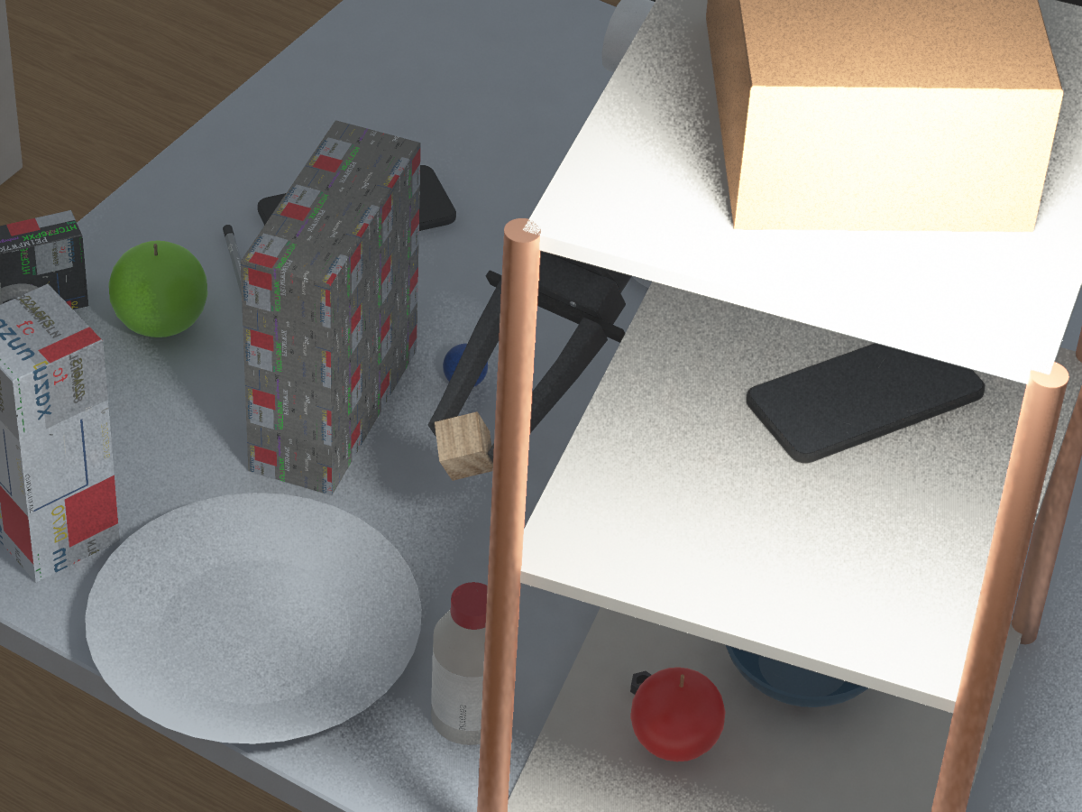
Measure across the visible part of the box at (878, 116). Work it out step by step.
True size ~ 18.9 cm
Opposite edges: (719, 116), (1058, 116)
Apparent size = 1058 - 719 = 339 px
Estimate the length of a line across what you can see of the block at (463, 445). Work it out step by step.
True size ~ 4.2 cm
Opposite edges: (457, 417), (471, 476)
Apparent size = sqrt((471 - 457)**2 + (476 - 417)**2) = 61 px
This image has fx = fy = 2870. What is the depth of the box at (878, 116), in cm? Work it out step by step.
Depth = focal length * true size / apparent size = 2870 * 18.9 / 339 = 160.0 cm
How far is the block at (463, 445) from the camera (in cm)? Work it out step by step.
Depth = focal length * true size / apparent size = 2870 * 4.2 / 61 = 197.6 cm
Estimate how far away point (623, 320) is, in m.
2.242
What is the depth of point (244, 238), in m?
2.292
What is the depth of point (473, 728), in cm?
191.8
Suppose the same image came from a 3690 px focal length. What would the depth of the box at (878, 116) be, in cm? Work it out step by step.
Depth = focal length * true size / apparent size = 3690 * 18.9 / 339 = 205.7 cm
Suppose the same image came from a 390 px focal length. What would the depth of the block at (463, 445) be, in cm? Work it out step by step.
Depth = focal length * true size / apparent size = 390 * 4.2 / 61 = 26.9 cm
